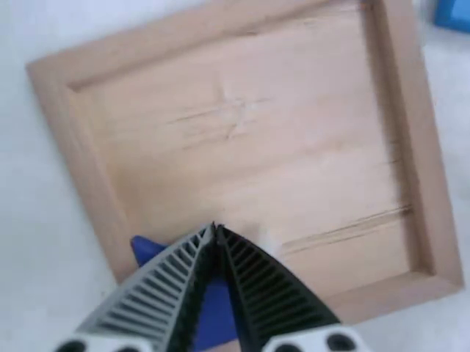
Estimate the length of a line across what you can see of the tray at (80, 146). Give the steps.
Real span ≈ 12.6 cm
Edge pixels: (82, 201), (436, 132)
Apparent span = √((436 - 82)² + (201 - 132)²) = 361 px
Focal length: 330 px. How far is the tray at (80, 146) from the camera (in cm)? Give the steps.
Depth = focal length · real span / apparent span = 330 · 12.6 / 361 = 11.5 cm
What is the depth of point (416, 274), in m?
0.13
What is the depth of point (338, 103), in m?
0.11
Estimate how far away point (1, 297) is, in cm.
12.4
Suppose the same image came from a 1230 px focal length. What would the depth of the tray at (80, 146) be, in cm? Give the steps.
Depth = focal length · real span / apparent span = 1230 · 12.6 / 361 = 42.9 cm
